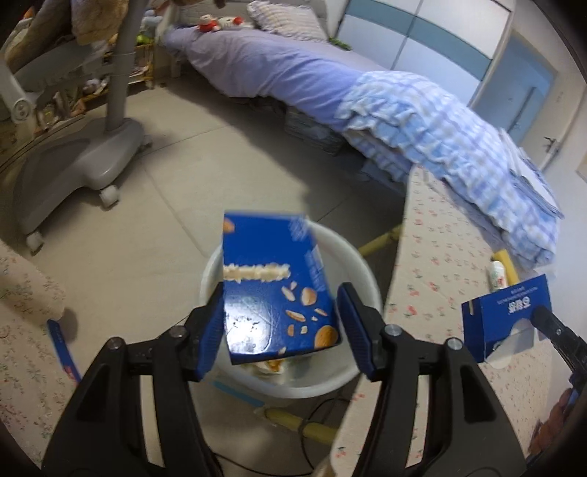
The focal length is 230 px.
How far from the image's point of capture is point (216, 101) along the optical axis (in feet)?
3.38

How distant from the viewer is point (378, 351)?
6.7 centimetres

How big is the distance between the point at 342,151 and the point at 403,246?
822 mm

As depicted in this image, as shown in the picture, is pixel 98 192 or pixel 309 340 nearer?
pixel 309 340

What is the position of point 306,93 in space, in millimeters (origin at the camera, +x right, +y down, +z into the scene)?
(70, -431, 611)

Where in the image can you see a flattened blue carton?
(506,319)

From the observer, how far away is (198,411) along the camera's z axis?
319 millimetres

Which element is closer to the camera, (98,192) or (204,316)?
(204,316)

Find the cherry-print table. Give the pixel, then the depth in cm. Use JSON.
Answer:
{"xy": [433, 257], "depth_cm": 27.5}

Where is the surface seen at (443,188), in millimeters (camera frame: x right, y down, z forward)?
(343, -92, 394)

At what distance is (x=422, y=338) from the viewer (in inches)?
7.72

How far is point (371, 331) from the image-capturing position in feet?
0.25

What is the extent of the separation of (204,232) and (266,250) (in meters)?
0.49

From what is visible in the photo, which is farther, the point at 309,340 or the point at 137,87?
the point at 137,87

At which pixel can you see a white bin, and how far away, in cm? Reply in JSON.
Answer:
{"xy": [363, 264], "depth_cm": 24.6}

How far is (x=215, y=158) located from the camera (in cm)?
74.9

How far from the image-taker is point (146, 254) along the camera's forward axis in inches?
19.21

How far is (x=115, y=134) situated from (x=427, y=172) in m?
0.91

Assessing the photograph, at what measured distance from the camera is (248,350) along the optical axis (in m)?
0.09

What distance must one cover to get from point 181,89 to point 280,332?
1.47 m
